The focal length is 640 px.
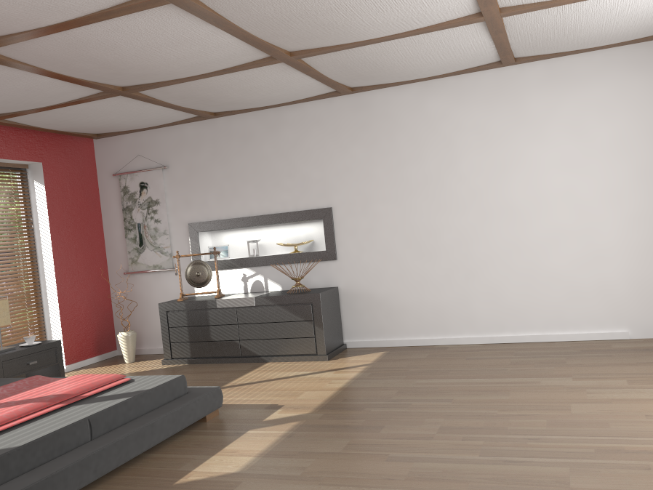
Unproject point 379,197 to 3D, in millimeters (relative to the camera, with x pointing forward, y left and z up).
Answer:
(6054, -493, 445)

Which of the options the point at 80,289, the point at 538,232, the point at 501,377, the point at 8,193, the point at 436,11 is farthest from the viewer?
the point at 80,289

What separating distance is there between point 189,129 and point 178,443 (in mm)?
3852

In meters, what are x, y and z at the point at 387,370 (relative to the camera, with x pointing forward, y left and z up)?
(5.09, -0.48, -0.99)

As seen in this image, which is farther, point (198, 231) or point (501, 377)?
point (198, 231)

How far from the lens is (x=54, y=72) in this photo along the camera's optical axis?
427cm

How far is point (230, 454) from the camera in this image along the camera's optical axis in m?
3.43

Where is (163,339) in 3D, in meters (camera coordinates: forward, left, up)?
(6.29, 1.60, -0.93)

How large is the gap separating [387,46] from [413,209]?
6.11 ft

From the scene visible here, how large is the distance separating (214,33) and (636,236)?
374 centimetres

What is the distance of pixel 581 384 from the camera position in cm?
415

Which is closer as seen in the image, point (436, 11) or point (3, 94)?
point (436, 11)

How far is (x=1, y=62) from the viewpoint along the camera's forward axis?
3.94 metres

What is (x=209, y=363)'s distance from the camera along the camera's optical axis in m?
6.11

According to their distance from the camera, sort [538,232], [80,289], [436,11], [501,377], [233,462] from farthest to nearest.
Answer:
[80,289] > [538,232] > [501,377] > [436,11] > [233,462]

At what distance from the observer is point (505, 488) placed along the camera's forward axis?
8.77 feet

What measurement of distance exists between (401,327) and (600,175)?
217cm

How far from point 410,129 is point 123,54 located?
2831 mm

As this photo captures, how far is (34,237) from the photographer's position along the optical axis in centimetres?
646

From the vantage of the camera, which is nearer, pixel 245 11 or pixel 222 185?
pixel 245 11

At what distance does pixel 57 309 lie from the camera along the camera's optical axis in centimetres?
642

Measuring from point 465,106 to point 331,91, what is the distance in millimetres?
1203

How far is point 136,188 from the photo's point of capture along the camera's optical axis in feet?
22.8
